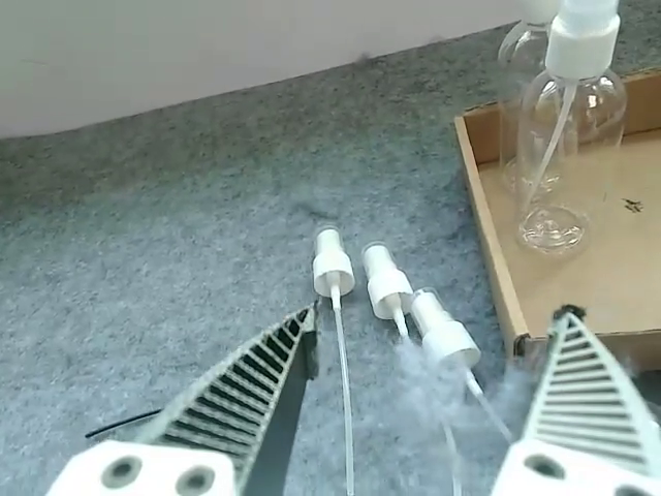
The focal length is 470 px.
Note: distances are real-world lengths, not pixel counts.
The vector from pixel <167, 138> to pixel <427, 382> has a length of 32.5cm.
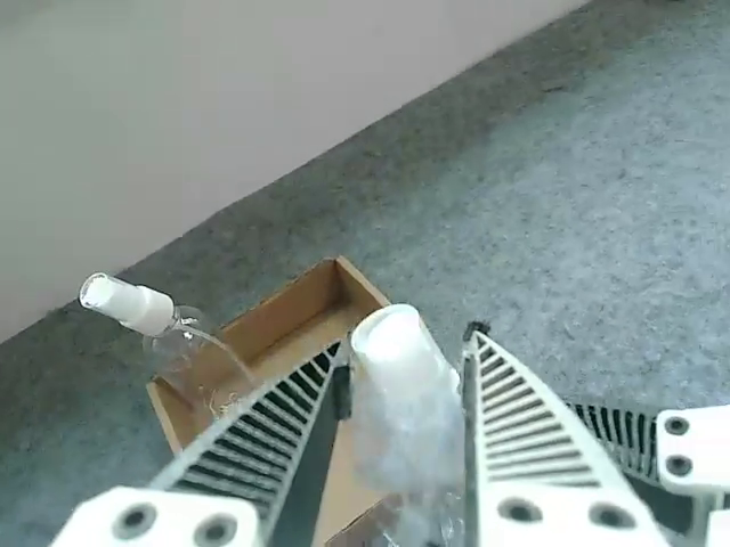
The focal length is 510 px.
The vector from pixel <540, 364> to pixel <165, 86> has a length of 33.4cm.
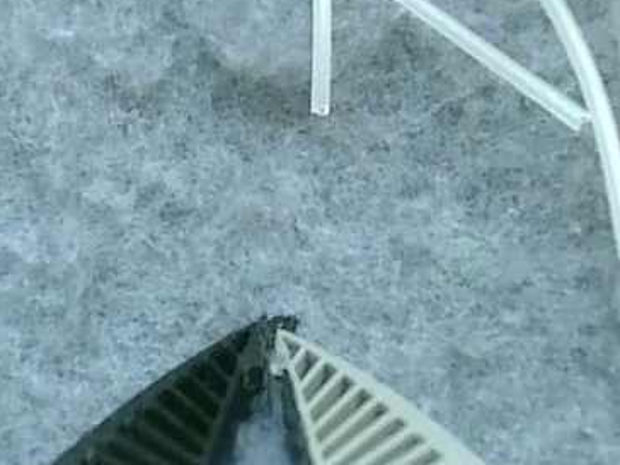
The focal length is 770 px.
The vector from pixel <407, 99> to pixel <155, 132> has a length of 4.4cm.
